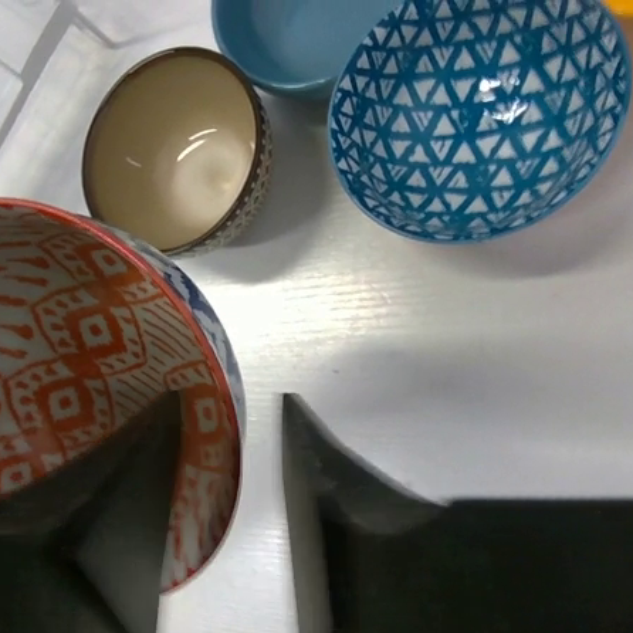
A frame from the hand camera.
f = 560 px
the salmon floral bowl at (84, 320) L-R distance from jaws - Left 0.050 m
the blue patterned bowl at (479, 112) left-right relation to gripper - Right
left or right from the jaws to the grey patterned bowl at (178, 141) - Left
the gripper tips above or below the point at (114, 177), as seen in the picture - Below
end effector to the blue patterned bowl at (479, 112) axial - 0.179 m
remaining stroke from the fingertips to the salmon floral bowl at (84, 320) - 0.042 m
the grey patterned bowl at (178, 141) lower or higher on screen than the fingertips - Higher
